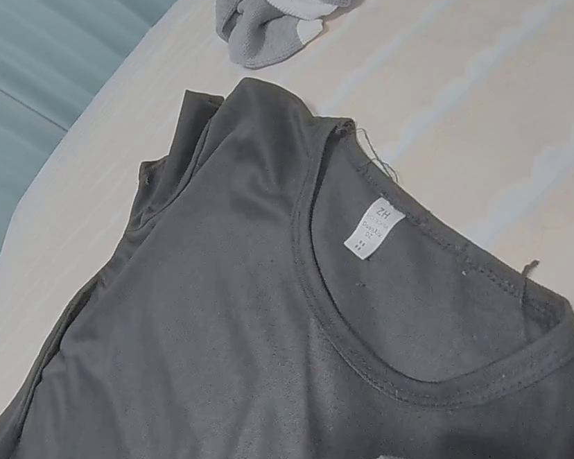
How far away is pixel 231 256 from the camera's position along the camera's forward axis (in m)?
0.244

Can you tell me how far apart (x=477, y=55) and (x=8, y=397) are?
658 millimetres

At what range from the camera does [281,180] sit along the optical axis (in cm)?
25.0

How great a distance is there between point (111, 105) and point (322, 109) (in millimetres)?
723

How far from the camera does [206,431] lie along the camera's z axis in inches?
7.04

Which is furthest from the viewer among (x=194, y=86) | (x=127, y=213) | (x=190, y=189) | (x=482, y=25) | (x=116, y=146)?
(x=116, y=146)

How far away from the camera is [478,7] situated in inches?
9.12

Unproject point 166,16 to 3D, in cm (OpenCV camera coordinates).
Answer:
(-33.0, -66.1, 99.0)

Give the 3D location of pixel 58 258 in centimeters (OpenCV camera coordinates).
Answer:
(-36.4, 3.8, 50.1)

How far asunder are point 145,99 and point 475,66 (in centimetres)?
55.1

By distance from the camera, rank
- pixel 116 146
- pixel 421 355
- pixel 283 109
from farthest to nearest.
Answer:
pixel 116 146 → pixel 283 109 → pixel 421 355

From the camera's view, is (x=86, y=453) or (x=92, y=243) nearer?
(x=86, y=453)

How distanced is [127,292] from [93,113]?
0.869 metres

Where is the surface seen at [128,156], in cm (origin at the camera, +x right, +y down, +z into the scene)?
(-23.3, -11.7, 50.8)

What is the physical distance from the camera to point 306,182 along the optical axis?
23.5cm

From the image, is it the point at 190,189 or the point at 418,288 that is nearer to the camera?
the point at 418,288

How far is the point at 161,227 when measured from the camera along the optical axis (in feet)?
1.044

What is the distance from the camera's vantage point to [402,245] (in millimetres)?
177

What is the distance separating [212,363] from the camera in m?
0.205

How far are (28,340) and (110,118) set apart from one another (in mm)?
516

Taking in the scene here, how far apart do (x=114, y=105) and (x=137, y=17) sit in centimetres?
78.8

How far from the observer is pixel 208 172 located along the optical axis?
30.9 centimetres

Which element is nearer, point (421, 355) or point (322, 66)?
point (421, 355)
